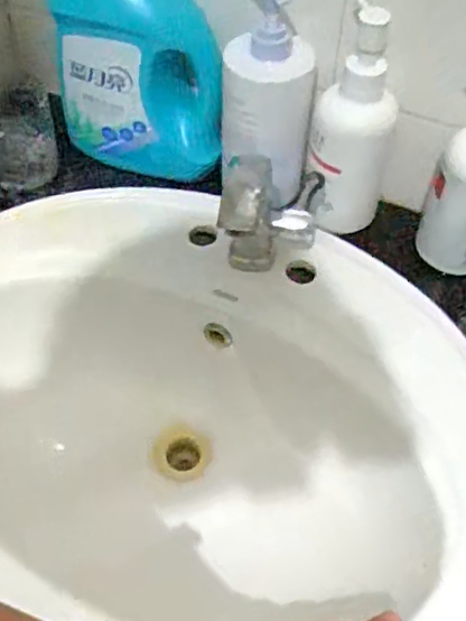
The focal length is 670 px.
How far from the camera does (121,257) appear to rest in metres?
0.634

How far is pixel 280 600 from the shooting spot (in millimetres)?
556

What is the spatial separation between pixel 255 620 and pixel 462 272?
345mm

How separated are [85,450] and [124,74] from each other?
34.7cm

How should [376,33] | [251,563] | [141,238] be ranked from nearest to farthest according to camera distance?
[376,33] < [251,563] < [141,238]

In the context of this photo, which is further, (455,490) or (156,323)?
(156,323)

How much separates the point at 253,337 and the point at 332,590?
0.210m

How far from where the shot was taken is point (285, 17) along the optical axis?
53.7 cm

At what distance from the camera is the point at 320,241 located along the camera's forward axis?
62.8cm

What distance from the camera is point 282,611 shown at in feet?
1.808

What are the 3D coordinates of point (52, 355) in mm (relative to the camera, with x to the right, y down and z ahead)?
(-166, 41, 614)

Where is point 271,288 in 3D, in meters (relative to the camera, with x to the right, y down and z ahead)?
(0.035, -0.021, 0.620)

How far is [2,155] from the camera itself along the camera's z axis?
656 millimetres

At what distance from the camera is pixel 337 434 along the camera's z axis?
2.140 ft

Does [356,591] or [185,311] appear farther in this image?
[185,311]

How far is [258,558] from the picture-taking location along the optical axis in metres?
0.579

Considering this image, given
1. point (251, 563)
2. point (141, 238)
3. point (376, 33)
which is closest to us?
point (376, 33)

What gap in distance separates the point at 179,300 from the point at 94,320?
8.1 cm

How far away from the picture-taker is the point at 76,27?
0.592m

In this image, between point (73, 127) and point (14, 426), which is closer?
point (14, 426)

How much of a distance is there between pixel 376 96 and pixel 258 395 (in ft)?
0.952

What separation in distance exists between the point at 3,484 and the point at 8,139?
0.324 m

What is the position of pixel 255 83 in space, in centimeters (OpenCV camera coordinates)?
(2.0, -19.3, 55.6)
